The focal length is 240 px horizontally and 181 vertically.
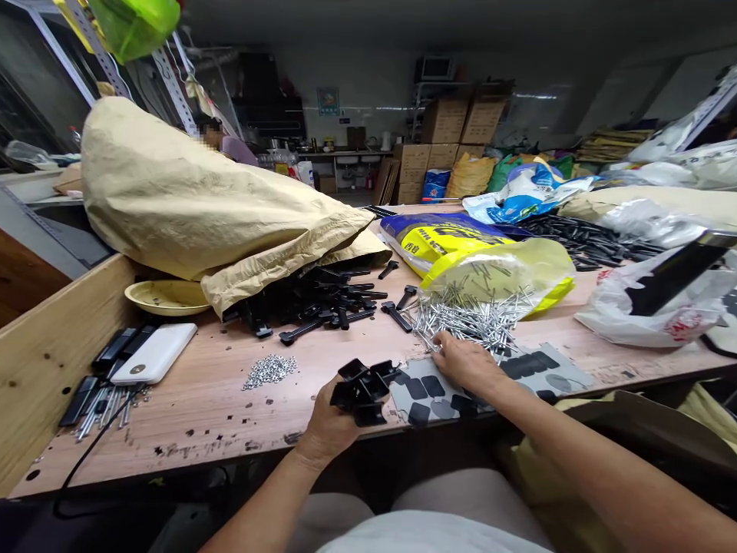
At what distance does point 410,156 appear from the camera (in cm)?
232.5

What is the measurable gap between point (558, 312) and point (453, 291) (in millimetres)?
235

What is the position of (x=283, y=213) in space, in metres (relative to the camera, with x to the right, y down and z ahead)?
(-0.158, -0.156, 0.434)

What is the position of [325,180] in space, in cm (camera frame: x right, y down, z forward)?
(-64.2, -188.9, 350.9)

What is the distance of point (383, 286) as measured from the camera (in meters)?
0.64

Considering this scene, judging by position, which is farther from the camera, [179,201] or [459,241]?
[459,241]

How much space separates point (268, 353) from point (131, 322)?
0.992 ft

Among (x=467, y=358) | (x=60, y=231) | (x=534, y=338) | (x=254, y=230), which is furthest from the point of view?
(x=60, y=231)

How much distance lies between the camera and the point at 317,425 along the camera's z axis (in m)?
0.26

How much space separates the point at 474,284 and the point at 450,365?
363 millimetres

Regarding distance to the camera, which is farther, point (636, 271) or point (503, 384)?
point (636, 271)

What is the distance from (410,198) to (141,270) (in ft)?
9.01

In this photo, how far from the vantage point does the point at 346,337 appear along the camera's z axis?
0.49m

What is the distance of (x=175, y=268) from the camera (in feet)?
1.60

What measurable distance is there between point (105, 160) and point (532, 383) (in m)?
0.93

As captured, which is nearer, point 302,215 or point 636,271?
point 302,215

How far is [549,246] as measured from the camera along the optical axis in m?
0.55

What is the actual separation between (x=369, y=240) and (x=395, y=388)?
482mm

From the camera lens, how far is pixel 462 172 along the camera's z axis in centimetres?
212.4

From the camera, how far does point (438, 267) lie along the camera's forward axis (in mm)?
521

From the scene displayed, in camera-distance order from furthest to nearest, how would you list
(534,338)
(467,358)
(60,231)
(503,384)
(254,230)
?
1. (60,231)
2. (534,338)
3. (254,230)
4. (467,358)
5. (503,384)

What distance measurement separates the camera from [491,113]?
2026mm

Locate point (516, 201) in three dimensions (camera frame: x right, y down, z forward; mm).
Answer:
(665, -455, 1134)
